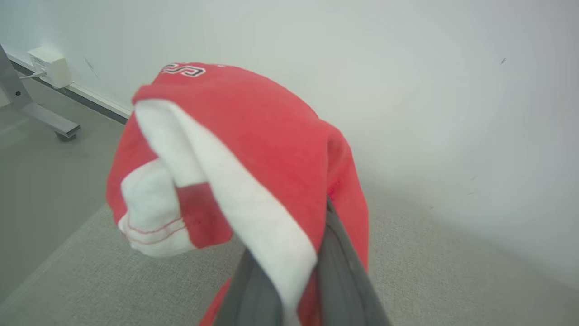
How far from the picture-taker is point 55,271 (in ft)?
0.627

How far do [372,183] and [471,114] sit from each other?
23.9cm

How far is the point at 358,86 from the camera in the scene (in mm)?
404

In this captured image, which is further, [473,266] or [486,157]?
[486,157]

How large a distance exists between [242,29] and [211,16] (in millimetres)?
64

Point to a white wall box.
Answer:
(48, 66)

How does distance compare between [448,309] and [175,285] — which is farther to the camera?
[448,309]

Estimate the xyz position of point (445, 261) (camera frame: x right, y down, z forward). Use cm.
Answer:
(24.5, 14.2, 34.0)

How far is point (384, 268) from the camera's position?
289 millimetres

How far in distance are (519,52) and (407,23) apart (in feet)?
0.575

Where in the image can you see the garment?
(271, 135)

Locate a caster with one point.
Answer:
(66, 139)

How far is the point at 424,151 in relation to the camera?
0.450 meters

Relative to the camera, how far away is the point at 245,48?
411 millimetres

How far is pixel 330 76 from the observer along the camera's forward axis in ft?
1.331

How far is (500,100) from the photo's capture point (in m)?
0.357

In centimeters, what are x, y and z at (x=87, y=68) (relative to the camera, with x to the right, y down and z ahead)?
(-52.5, -26.6, 53.2)

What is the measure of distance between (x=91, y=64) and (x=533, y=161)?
1.018m

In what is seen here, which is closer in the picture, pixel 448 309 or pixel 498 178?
pixel 448 309

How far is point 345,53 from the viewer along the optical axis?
1.231 feet
